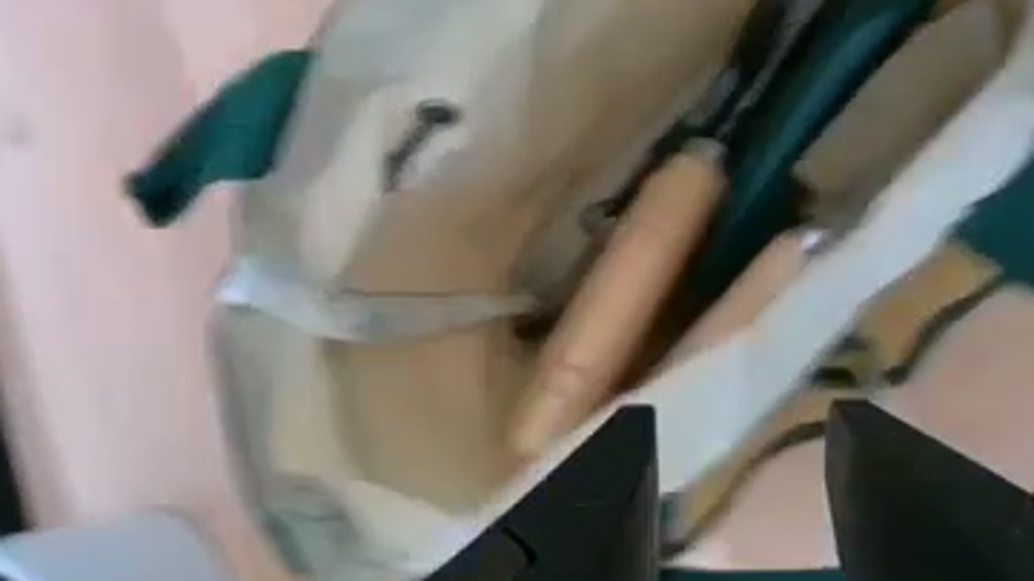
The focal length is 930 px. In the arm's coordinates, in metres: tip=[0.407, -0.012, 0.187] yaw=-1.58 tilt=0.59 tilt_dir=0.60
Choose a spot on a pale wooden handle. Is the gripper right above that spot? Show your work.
Pale wooden handle: pixel (617, 304)
Spot straight below the gripper: (906, 407)
Gap right in the picture ~ -0.063 m
Gap up in the picture ~ 0.027 m
Picture right, in the arm's axes = (cos(yaw), sin(yaw)) = (cos(-1.58), sin(-1.58)) = (-0.009, -1.000)
Picture up, in the arm's axes = (-sin(yaw), cos(yaw)) = (1.000, -0.009)
Move = gap right * picture right + gap up * picture up = -0.063 * (-0.009, -1.000) + 0.027 * (1.000, -0.009) = (0.028, 0.063) m
New position = tip + move = (0.407, -0.012) + (0.028, 0.063) = (0.435, 0.051) m
Length of the move = sqrt(0.028**2 + 0.063**2) = 0.069 m
Lined up (within 0.02 m)? 0.069 >= 0.02, so no
